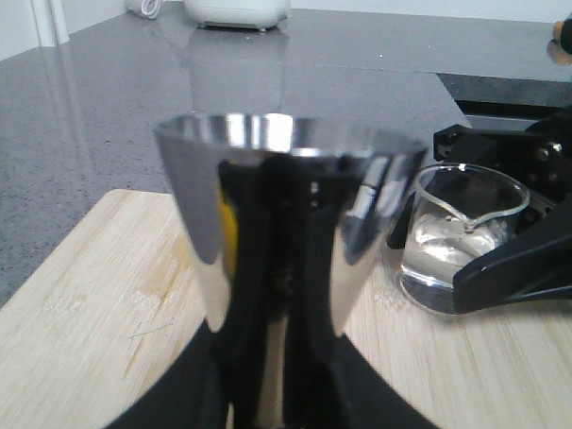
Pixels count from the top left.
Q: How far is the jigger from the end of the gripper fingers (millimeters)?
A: 65 millimeters
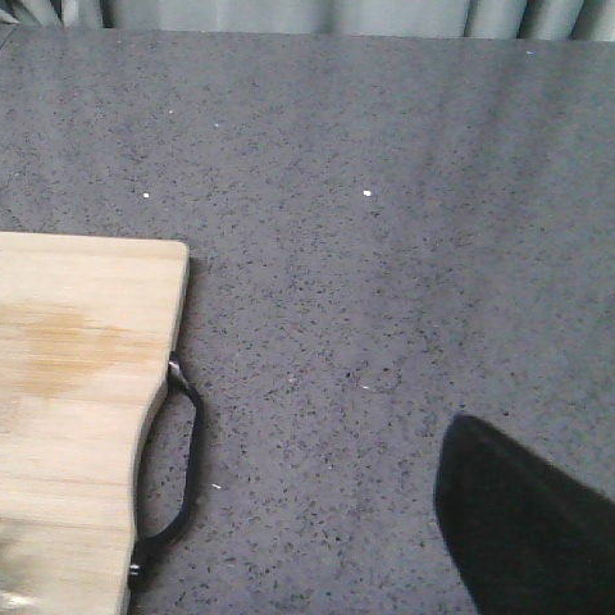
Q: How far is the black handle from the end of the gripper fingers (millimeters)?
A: 159 millimeters
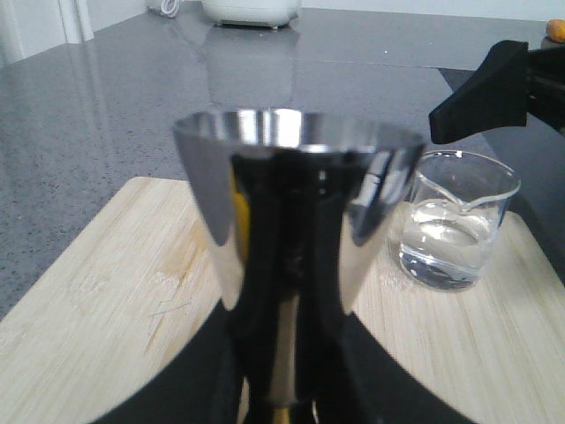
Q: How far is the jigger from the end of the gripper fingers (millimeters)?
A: 66 millimeters
